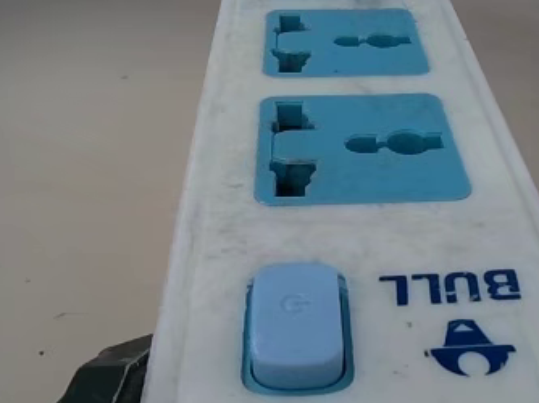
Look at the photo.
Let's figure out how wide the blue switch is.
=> The real-world width of the blue switch is close to 1.1 cm.
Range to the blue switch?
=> The blue switch sits 7.0 cm from the camera.
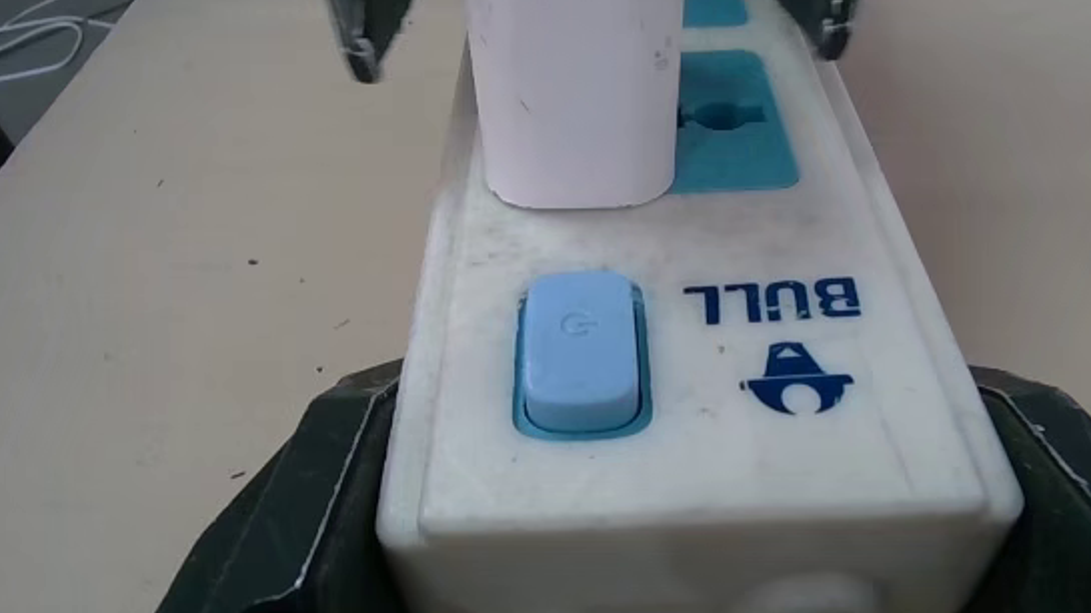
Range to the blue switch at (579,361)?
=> The blue switch at (579,361) sits 7.2 cm from the camera.
